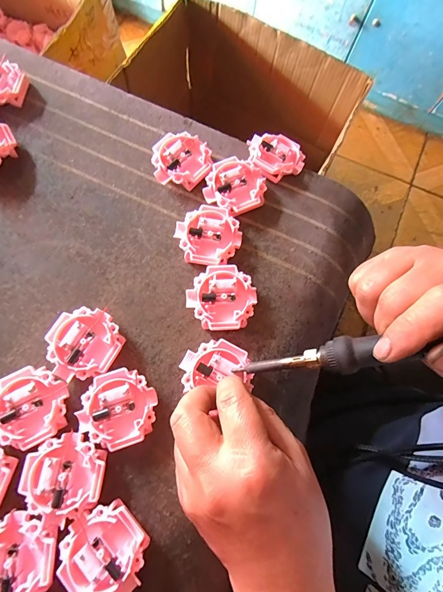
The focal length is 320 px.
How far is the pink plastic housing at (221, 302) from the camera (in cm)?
26.4
